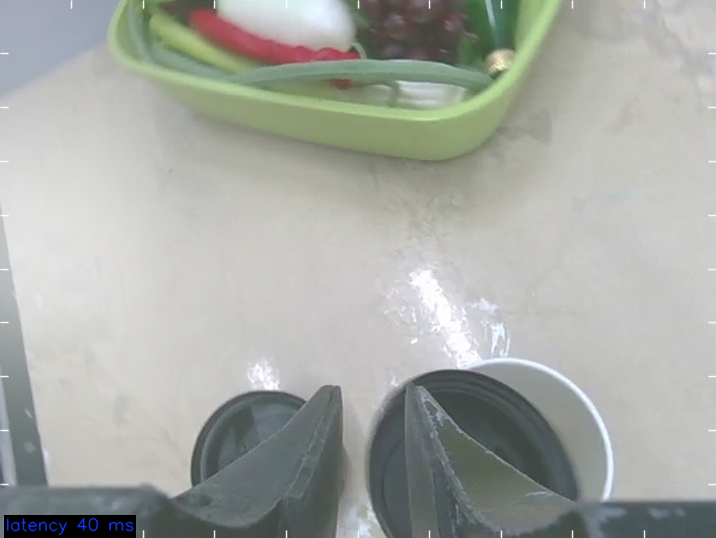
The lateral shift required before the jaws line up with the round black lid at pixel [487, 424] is 0.045 m to the right.
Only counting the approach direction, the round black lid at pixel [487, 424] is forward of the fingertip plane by 0.030 m.
